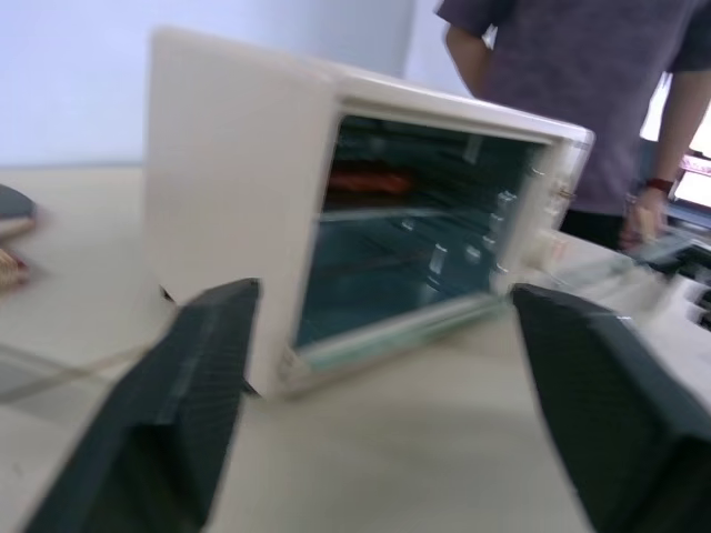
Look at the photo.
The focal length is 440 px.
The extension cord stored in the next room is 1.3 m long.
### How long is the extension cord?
The extension cord is 1.3 m long.

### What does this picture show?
A white, box-shaped appliance that looks like a toaster oven sits on a pale surface between two dark gripper fingers, with a person standing behind it.

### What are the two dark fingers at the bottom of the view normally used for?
They are normally used for gripping and holding objects.

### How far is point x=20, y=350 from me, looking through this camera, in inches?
11 in

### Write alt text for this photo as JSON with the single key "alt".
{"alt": "A white toaster-oven-like box on a pale table, seen between two dark gripper fingers, with a person in the background"}

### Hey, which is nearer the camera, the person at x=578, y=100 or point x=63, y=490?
Point x=63, y=490

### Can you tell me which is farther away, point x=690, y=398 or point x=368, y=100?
Point x=368, y=100

